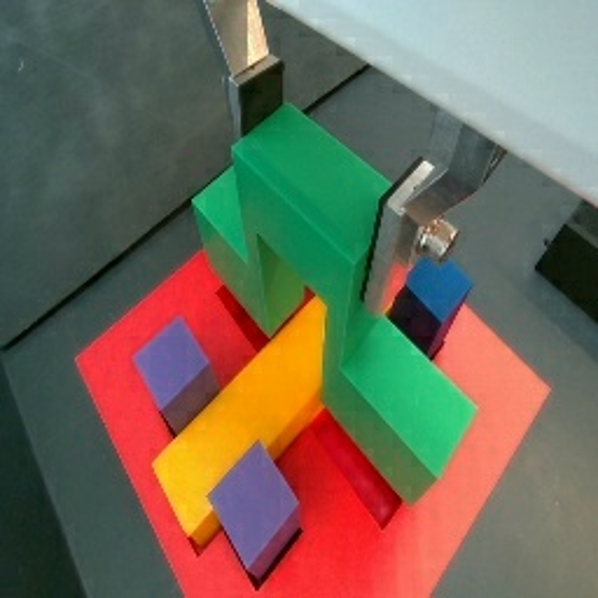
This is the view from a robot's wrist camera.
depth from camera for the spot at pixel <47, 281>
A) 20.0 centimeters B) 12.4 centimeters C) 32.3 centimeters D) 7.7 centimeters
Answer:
C)
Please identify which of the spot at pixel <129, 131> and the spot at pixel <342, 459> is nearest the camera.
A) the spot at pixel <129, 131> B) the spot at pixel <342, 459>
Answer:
B)
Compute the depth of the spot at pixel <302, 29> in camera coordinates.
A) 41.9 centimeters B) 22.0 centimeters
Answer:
A)
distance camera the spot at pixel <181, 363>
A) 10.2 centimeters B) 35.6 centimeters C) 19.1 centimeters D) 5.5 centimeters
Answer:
C)
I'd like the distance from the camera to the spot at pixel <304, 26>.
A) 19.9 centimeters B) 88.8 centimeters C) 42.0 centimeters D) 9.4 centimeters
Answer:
C)
